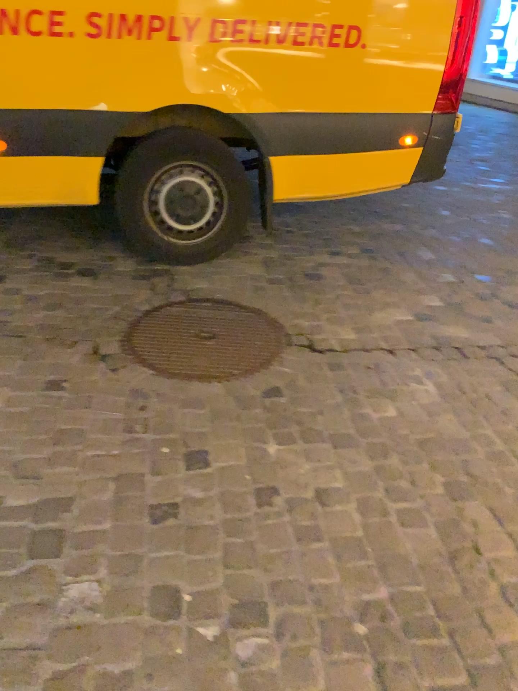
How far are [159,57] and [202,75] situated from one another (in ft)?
0.69

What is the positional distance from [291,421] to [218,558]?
65 cm

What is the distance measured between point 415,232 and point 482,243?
1.44 feet

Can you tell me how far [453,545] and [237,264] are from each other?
6.62ft

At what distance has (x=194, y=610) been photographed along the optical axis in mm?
1359

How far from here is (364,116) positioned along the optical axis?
298 cm

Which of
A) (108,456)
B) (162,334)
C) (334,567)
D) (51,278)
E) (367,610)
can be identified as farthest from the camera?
(51,278)

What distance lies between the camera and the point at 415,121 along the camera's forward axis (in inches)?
121

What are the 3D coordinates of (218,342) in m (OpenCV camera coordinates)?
(-0.17, 0.02, 2.51)

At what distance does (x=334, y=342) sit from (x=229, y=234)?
0.99 metres

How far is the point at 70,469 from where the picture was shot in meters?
1.75

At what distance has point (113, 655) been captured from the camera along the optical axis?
1244 mm

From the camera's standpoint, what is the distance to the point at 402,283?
3.12 m

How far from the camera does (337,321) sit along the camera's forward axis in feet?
8.96

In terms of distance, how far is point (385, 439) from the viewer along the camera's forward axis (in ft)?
6.45

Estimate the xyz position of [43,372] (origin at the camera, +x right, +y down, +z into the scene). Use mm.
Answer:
(-827, 133, 2205)

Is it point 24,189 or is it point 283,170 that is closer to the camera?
point 24,189

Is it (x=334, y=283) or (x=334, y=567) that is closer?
(x=334, y=567)

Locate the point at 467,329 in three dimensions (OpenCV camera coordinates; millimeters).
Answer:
(996, -41, 2732)

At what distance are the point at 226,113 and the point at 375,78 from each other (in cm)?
78

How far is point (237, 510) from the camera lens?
165 cm

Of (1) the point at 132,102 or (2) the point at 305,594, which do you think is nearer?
(2) the point at 305,594

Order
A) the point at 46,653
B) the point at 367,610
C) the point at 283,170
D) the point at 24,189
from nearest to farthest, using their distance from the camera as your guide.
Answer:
1. the point at 46,653
2. the point at 367,610
3. the point at 24,189
4. the point at 283,170
